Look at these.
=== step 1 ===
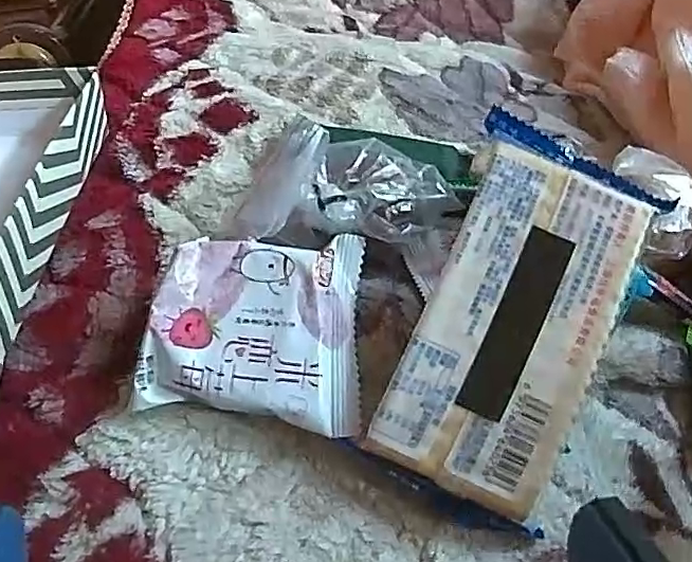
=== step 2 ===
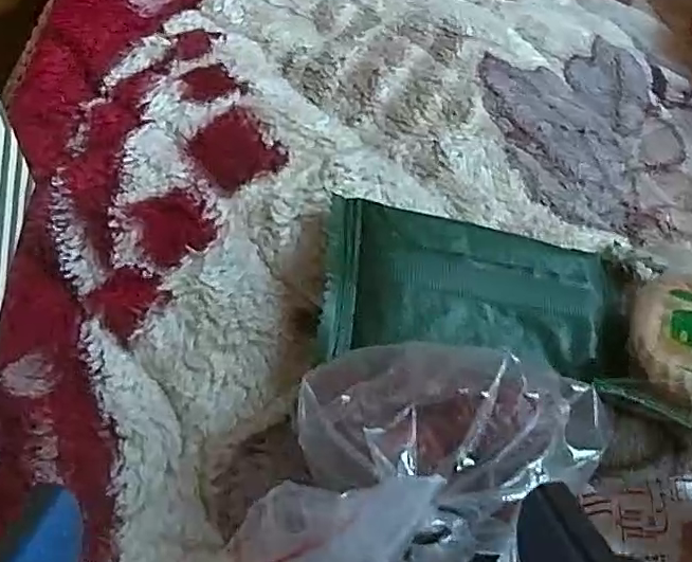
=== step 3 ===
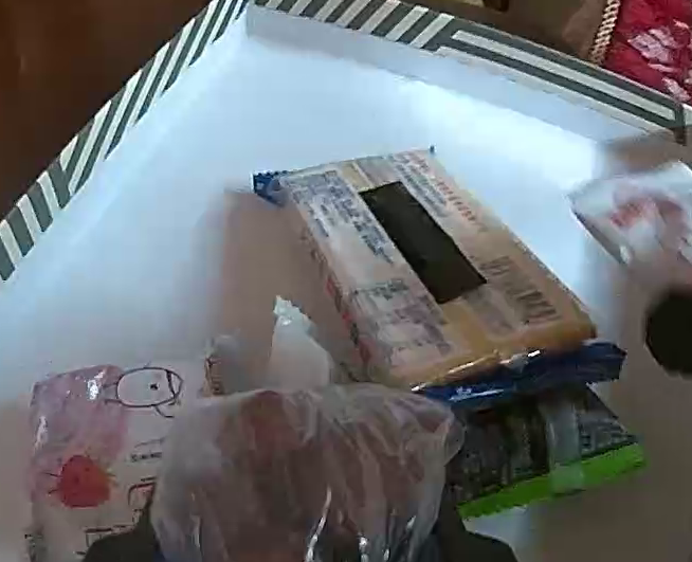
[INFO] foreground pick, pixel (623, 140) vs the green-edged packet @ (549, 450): The green-edged packet @ (549, 450).
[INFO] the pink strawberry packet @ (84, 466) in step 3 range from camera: 14.8 cm.
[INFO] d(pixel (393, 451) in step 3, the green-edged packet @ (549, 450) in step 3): 7.4 cm.
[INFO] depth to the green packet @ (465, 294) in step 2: 17.5 cm.
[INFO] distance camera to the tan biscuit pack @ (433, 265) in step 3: 17.7 cm.
